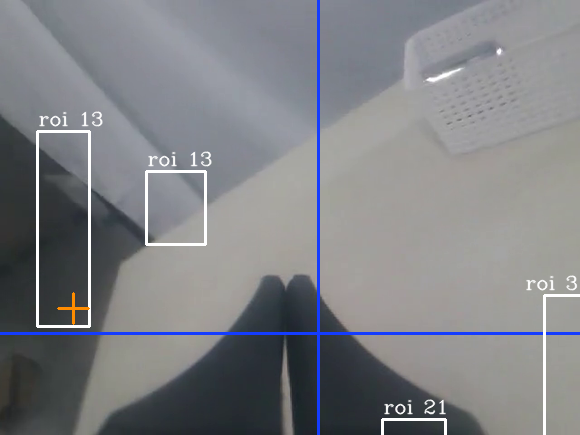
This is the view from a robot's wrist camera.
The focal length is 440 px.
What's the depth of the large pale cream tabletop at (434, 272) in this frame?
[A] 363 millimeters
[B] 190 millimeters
A
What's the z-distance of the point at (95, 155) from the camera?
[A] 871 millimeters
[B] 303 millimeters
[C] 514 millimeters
A
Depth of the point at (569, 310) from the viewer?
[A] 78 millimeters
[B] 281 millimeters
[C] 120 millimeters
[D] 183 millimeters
B
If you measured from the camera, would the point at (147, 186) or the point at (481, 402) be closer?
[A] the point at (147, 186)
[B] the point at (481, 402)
B
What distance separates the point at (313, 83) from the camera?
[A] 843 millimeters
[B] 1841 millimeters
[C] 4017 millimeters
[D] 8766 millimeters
A
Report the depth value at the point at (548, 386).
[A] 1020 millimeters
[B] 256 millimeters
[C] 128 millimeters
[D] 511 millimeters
B
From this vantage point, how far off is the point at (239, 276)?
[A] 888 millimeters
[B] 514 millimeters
B
